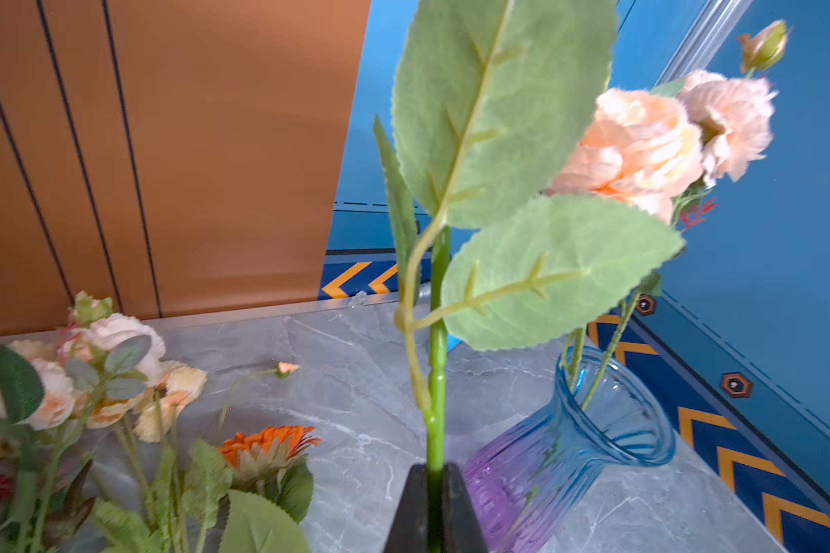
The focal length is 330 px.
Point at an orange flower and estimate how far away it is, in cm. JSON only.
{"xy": [260, 455], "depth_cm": 29.1}
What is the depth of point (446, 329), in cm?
8.4
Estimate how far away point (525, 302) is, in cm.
7.6
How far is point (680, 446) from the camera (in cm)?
59.2
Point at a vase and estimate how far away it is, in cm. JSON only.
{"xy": [531, 474], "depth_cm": 30.4}
